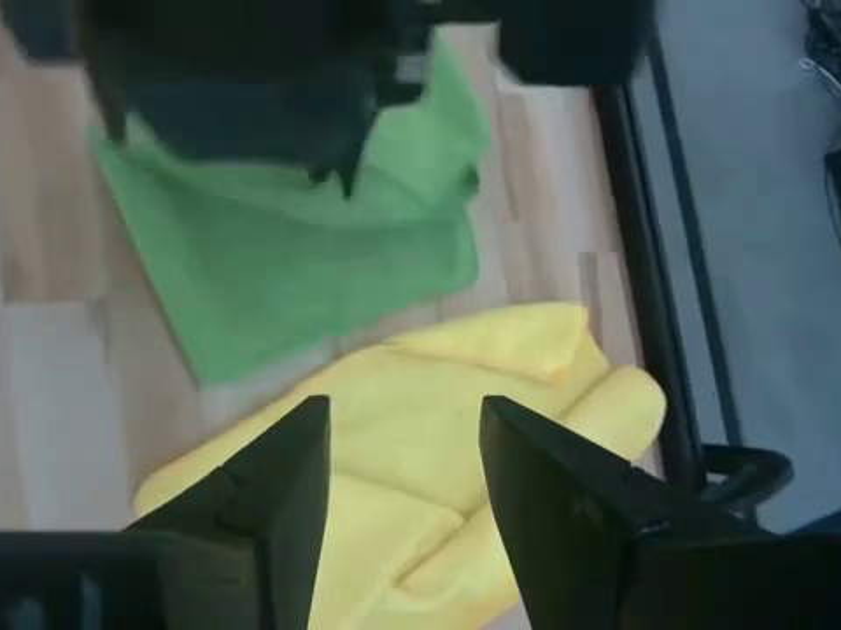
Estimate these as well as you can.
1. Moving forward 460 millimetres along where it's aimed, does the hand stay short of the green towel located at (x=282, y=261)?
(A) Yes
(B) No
(B) No
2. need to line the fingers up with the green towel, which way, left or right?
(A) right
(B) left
(B) left
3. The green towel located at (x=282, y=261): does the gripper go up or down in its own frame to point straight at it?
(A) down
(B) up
(A) down
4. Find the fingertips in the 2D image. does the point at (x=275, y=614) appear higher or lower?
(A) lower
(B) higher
(A) lower
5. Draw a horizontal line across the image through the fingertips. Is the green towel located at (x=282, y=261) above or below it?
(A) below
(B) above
(B) above
